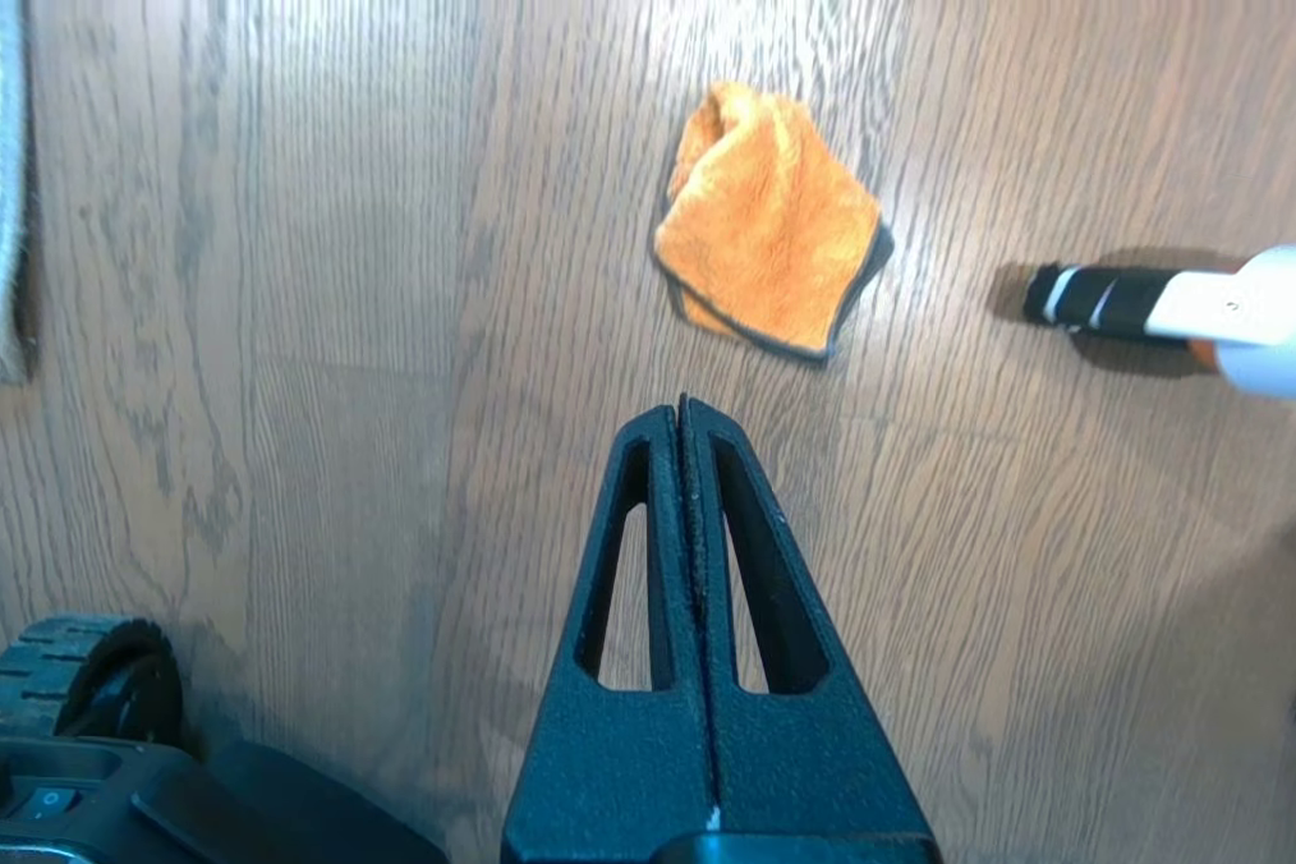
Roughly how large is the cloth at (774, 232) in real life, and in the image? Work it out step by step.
True span ≈ 12.6 cm
Edge pixels: (744, 336), (809, 114)
Span in pixels = √((809 − 744)² + (336 − 114)²) = 231 px
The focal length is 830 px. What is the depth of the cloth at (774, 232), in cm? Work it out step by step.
Depth = focal length × true span / span in pixels = 830 × 12.6 / 231 = 45.3 cm
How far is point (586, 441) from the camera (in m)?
0.53
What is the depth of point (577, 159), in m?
0.49
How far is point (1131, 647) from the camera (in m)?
0.56
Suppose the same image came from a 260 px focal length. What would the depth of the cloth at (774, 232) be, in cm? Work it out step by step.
Depth = focal length × true span / span in pixels = 260 × 12.6 / 231 = 14.2 cm
